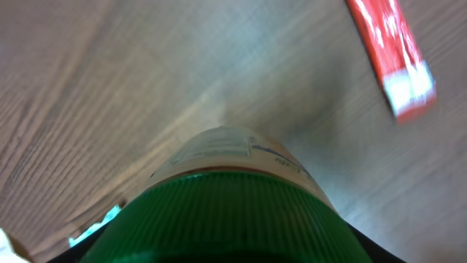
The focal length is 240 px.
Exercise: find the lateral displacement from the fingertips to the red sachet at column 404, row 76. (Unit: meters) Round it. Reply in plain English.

The lateral shift required before the jaws line up with the red sachet is 0.13 meters right.

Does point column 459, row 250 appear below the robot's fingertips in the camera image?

Yes.

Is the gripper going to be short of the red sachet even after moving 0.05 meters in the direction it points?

yes

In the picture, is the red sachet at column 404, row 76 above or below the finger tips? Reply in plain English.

The red sachet at column 404, row 76 appears above the finger tips in the picture.

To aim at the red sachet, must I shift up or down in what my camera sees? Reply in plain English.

Seen from the hand camera, aiming at the red sachet calls for a shift up.

